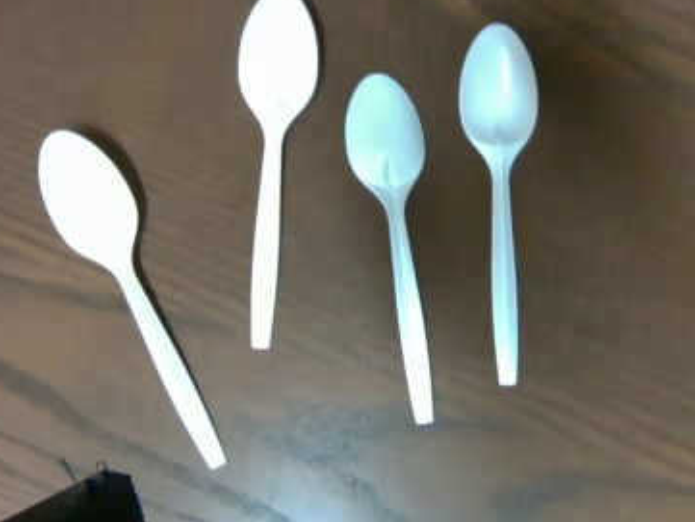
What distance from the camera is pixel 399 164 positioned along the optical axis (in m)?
0.30

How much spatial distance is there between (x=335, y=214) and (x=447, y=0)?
0.12m

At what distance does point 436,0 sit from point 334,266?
14.1cm

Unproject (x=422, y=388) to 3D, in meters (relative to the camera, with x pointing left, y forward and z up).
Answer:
(-0.035, 0.286, -0.059)

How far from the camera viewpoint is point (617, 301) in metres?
0.28

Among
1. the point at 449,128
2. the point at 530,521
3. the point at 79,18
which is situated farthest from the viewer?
the point at 79,18

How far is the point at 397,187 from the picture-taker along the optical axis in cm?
29.6

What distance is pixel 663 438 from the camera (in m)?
0.27

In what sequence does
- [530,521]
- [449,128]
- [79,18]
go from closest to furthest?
1. [530,521]
2. [449,128]
3. [79,18]

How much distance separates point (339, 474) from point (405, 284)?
93 millimetres

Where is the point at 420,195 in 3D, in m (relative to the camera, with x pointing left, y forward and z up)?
(-0.036, 0.299, 0.031)

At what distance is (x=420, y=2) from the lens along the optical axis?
311mm

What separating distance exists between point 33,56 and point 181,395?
17.9cm

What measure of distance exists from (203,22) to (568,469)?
10.90 inches

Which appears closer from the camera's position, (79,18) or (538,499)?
(538,499)

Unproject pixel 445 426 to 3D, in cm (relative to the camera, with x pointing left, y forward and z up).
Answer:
(-4.6, 28.4, -7.7)

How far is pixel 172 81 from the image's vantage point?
317 millimetres

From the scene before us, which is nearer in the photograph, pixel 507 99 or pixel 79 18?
pixel 507 99

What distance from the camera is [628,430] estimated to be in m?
0.28

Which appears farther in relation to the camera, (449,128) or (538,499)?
(449,128)

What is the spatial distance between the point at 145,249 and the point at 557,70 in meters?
0.22

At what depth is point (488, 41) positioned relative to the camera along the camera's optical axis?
0.29m

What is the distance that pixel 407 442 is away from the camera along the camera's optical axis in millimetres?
285
